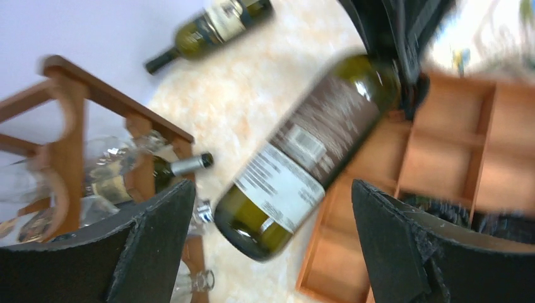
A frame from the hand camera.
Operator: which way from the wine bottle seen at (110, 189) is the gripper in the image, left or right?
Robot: Right.
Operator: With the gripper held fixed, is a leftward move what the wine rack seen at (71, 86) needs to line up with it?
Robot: No.
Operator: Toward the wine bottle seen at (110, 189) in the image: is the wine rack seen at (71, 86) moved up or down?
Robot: Down.
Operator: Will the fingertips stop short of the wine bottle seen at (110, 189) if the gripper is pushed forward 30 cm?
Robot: No.
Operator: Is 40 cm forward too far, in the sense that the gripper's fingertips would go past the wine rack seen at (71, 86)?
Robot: Yes.
